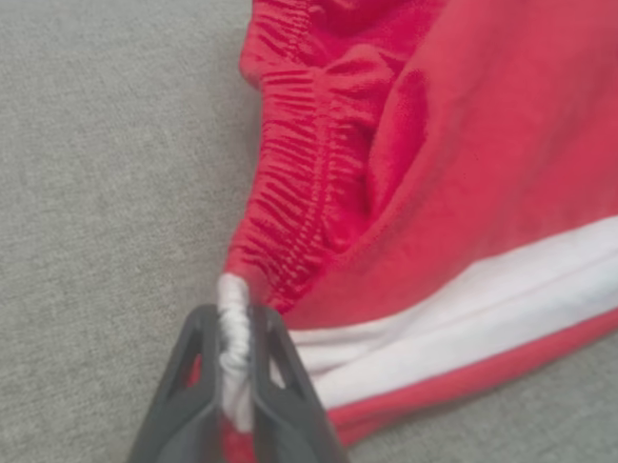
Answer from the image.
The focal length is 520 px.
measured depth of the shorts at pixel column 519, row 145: 5 inches
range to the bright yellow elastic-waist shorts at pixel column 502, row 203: not in view
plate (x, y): no plate in view
